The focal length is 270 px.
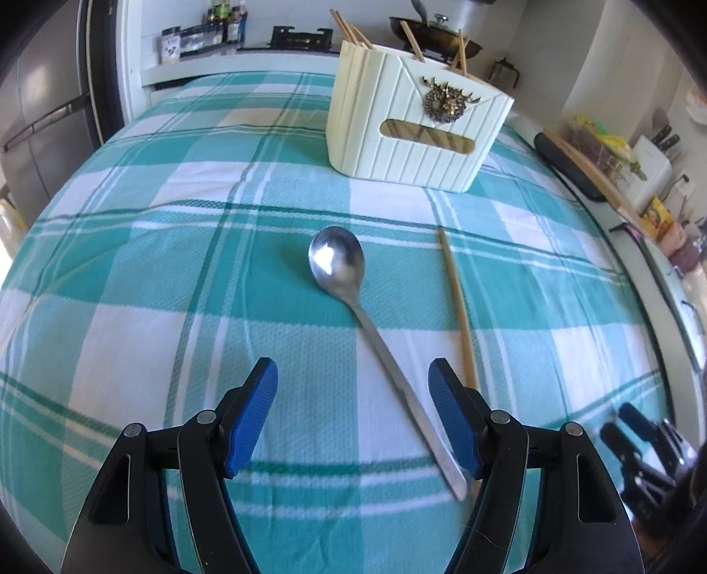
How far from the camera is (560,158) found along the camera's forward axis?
1.344ft

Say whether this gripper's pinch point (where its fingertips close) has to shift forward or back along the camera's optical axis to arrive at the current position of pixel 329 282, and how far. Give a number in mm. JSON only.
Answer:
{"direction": "forward", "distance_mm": 28}

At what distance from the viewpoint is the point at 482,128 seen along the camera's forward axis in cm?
19.8

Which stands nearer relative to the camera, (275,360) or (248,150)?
(275,360)

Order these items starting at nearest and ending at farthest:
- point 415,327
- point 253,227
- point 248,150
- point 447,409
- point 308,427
point 447,409
point 308,427
point 415,327
point 253,227
point 248,150

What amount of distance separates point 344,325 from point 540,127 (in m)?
0.83

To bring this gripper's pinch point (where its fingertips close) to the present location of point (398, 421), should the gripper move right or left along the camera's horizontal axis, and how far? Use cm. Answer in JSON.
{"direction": "right", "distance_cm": 2.5}

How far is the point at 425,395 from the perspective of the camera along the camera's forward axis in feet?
0.45

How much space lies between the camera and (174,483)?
0.280 ft

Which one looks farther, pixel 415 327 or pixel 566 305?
pixel 566 305

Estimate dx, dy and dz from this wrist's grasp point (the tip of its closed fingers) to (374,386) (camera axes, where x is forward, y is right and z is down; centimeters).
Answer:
(0.7, 1.3, 1.5)

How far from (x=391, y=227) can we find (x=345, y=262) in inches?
2.76

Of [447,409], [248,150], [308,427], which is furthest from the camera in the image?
[248,150]

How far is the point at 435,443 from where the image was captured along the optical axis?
12.3 centimetres

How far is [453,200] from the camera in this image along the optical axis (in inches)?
10.08

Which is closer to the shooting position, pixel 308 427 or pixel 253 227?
pixel 308 427

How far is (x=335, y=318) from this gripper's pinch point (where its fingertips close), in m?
0.03

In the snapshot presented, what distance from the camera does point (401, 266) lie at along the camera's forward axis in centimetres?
18.9

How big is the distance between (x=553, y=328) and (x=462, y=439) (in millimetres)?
180

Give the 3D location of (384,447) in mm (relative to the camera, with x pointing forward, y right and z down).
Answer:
(119, 16, 77)

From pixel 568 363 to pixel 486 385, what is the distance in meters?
0.10

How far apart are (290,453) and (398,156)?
0.24 meters

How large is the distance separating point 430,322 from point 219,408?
0.13m

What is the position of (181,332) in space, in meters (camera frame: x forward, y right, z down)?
(0.130, -0.094, 0.022)

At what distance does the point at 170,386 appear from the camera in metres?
0.11

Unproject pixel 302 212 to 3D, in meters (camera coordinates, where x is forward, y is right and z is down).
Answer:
(0.201, -0.038, -0.061)

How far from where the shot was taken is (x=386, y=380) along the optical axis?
14.0cm
